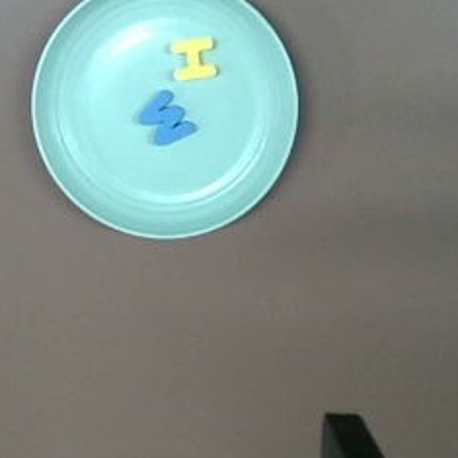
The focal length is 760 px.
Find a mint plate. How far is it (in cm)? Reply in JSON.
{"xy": [84, 160], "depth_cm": 59.4}
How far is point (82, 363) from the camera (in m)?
0.641
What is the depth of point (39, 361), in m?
0.644
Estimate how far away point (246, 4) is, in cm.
54.3
